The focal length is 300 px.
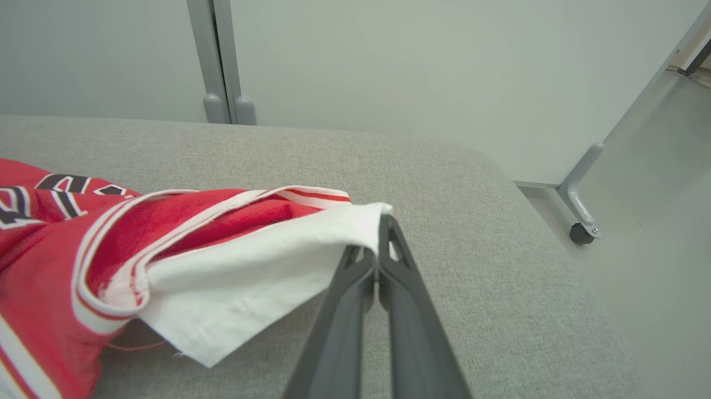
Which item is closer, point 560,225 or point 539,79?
point 539,79

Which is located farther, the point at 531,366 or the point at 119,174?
the point at 119,174

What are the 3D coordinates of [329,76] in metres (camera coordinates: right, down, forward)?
(-0.056, -0.272, 0.656)

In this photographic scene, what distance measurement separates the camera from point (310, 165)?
32.7cm

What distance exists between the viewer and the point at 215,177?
0.940 ft

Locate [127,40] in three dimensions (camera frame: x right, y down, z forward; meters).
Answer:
(-0.441, -0.308, 0.566)

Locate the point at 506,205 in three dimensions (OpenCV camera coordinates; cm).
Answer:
(17.8, 0.7, 34.0)

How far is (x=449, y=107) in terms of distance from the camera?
2.363ft

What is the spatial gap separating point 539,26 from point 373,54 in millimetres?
358

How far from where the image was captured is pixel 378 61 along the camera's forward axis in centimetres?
63.7

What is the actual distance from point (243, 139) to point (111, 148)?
0.425 feet

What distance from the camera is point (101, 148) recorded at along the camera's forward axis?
29.9 cm

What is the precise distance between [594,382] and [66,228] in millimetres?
346

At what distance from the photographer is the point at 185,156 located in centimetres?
30.7

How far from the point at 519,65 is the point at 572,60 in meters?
0.126

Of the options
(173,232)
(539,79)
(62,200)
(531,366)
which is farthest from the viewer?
(539,79)

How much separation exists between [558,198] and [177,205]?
1.119 metres

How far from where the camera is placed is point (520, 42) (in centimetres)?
62.1

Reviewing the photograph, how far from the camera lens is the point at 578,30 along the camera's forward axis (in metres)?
0.606

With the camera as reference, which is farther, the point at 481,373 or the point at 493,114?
the point at 493,114

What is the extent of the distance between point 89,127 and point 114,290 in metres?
0.313

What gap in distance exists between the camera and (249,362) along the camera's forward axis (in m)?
0.179

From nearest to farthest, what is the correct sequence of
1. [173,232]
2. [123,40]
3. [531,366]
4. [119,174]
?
[173,232] → [531,366] → [119,174] → [123,40]
